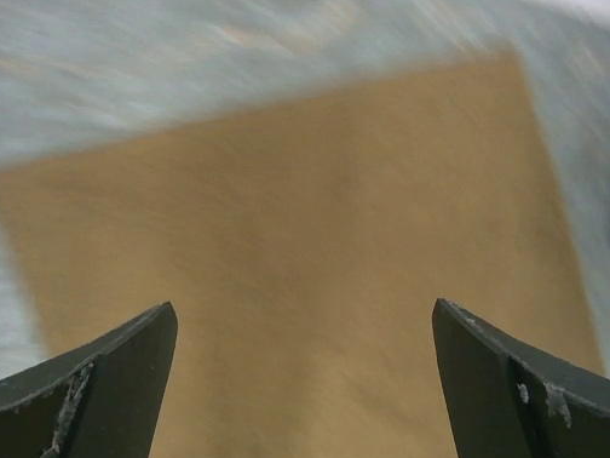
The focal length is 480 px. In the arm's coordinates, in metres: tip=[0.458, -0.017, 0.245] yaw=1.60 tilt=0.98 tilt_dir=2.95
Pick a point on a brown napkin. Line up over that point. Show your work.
Brown napkin: at (305, 227)
Where the gripper would land: (218, 295)
Gap right in the image ≈ 0.071 m
Gap up in the image ≈ 0.055 m
Image right, in the arm's axes = (cos(yaw), sin(yaw)) = (cos(1.60), sin(1.60)) = (-0.029, 1.000)
Image up, in the arm's axes = (-sin(yaw), cos(yaw)) = (-1.000, -0.029)
Move = gap right × image right + gap up × image up = 0.071 × (-0.029, 1.000) + 0.055 × (-1.000, -0.029) = (-0.057, 0.069) m
Target = tip + move = (0.458, -0.017) + (-0.057, 0.069) = (0.401, 0.052) m
Distance to move = √((-0.057)² + 0.069²) = 0.089 m
Already lined up (within 0.02 m)? 0.089 ≥ 0.02, so no
